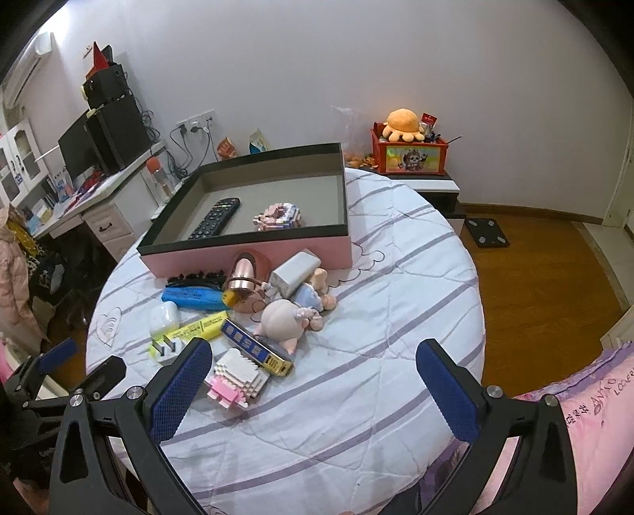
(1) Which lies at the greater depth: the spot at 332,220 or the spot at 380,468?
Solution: spot at 332,220
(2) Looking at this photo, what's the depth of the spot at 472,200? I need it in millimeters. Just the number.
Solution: 1267
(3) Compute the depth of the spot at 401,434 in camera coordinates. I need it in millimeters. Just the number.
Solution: 148
